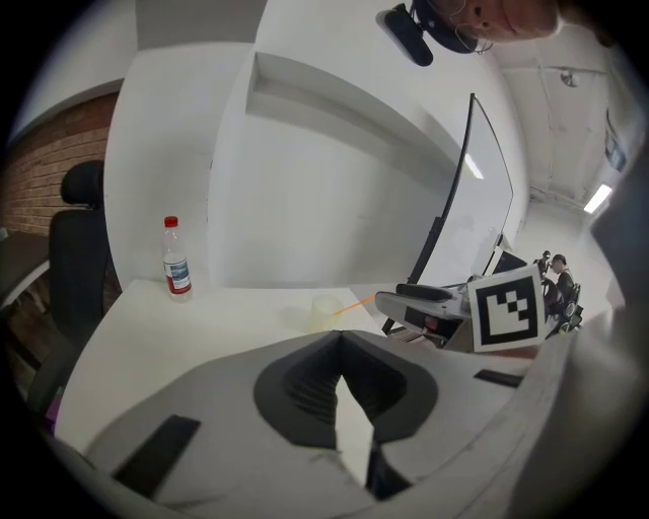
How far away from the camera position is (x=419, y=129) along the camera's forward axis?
50.5 cm

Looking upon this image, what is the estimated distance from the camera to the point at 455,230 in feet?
1.715

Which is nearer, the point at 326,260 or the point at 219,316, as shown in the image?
the point at 219,316

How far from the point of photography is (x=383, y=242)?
0.873m

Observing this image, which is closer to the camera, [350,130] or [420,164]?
[350,130]

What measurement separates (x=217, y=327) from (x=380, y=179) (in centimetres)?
88.3

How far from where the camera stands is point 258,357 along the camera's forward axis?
6.2cm

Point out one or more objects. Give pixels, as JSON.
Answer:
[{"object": "red cap", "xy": [171, 221]}, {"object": "black chair", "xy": [76, 253]}, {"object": "cup", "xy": [326, 309]}]

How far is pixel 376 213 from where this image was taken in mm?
780

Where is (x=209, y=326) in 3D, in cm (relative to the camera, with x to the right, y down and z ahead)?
(-30.3, 17.8, 30.4)

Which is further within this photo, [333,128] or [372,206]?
[372,206]

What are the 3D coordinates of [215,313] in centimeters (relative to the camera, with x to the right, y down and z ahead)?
(-31.1, 15.7, 34.3)

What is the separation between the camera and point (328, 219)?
0.695m

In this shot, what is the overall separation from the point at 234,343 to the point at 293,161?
626 mm

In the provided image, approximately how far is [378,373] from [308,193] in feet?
2.116

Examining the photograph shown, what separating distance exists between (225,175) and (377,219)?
0.727 meters

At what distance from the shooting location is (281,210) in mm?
592

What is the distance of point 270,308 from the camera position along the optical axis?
1.361 feet
